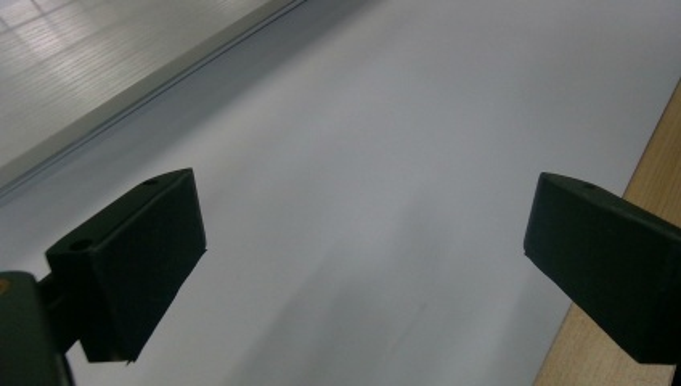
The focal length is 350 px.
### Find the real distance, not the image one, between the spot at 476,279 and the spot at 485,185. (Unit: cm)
5.0

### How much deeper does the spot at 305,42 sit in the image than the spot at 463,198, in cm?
7.3

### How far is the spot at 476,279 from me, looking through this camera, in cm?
14.6

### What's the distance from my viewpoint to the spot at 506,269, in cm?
14.8

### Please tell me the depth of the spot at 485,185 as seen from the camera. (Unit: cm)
17.3

